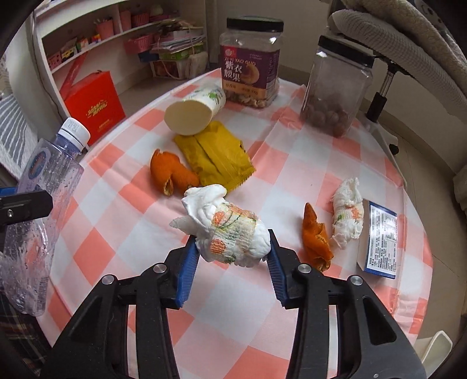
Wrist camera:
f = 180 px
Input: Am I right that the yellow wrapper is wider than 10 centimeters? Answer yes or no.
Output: no
